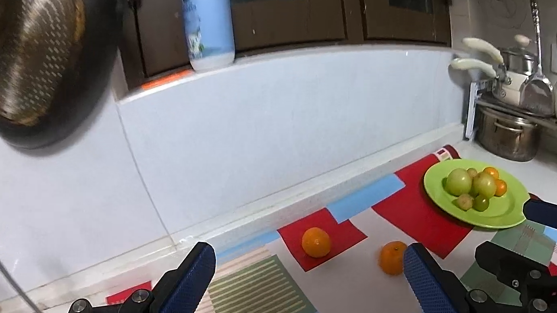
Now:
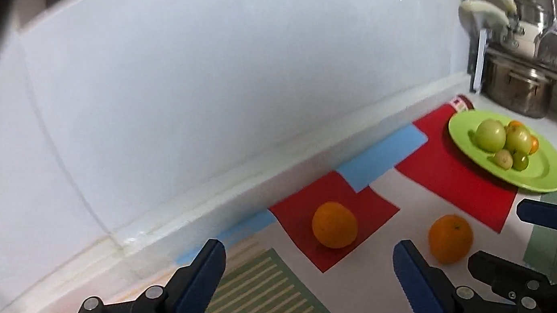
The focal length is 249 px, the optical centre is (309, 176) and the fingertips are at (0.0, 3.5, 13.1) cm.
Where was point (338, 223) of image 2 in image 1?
[317, 242]
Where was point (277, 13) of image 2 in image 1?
[287, 102]
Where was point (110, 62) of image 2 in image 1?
[181, 132]
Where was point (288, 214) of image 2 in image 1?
[288, 234]
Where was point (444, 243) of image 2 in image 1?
[386, 259]
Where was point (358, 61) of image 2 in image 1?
[349, 128]
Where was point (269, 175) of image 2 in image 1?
[278, 207]
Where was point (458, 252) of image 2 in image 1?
[396, 267]
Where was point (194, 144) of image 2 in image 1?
[231, 184]
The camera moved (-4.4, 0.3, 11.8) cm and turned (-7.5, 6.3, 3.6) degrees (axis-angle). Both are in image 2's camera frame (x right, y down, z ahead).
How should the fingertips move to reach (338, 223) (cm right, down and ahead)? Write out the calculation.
Match in image 1: (317, 242)
Lens distortion: small
With the camera's turn undone = (317, 242) rotated by (7.5, -6.3, -3.6) degrees = (293, 208)
Disparity in x = 293 - 338 = -45 px
Pixels from centre = 293 - 309 = -16 px
Depth = (focal length × move right - pixels from centre × move ahead) / disparity = (249 × (-4.4) - (-16) × 11.8) / (-45) = (-1095.6 - (-188.8)) / (-45) = -906.8 / (-45) = 20.2 cm
Right of the camera = (x - centre x) × depth / focal length = (338 - 309) × 20.2 / 249 = 2.4 cm
Down from the camera = (y - centre y) × depth / focal length = (223 - 176) × 20.2 / 249 = 3.8 cm
Offset = (right, down, depth) - fingertips = (2.4, 3.8, 20.2) - (0.0, 3.5, 13.1) = (2.4, 0.3, 7.1) cm
Would the fingertips close on that exact spot? no
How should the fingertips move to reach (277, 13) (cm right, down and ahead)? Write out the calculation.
Match in image 1: (287, 102)
Lens distortion: too large to triangulate
Depth ≈ 17.3 cm
Right of the camera ≈ -2.7 cm
Down from the camera ≈ -13.6 cm
Offset = (right, down, depth) - fingertips = (-2.7, -13.6, 17.3) - (0.0, 3.5, 13.1) = (-2.7, -17.1, 4.2) cm
Would the fingertips close on that exact spot? no
